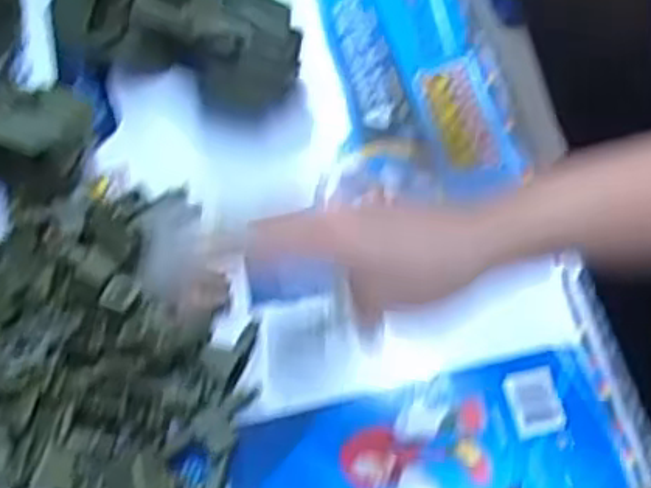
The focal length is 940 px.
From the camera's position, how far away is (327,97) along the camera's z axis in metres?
0.825

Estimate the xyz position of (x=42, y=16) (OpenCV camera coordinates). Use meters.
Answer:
(-0.197, -0.158, 0.652)

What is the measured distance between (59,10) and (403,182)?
0.261 m

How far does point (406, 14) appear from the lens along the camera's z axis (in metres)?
0.659

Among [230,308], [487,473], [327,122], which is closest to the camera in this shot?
[487,473]

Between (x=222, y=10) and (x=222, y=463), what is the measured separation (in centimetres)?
27.4

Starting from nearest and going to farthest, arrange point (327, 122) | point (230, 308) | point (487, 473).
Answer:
1. point (487, 473)
2. point (230, 308)
3. point (327, 122)

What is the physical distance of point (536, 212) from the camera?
381mm

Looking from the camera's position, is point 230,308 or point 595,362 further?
point 230,308

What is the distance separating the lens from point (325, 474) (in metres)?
0.526

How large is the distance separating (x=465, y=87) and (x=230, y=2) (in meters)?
0.168

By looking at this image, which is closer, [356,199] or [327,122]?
[356,199]

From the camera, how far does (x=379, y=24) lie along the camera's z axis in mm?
664

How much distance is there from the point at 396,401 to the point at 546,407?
8.6cm

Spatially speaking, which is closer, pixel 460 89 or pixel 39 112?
pixel 39 112

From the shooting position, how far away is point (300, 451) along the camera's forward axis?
0.533 metres

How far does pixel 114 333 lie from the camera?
21.28 inches

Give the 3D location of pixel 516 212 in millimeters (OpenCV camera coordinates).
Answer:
(79, -13, 384)

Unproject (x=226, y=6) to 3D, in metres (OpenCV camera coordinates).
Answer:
(-0.062, -0.149, 0.584)

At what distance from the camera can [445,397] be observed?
54.5 centimetres

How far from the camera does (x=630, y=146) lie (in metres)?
0.376

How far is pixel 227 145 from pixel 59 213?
0.123 metres

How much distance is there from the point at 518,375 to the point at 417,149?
165 mm
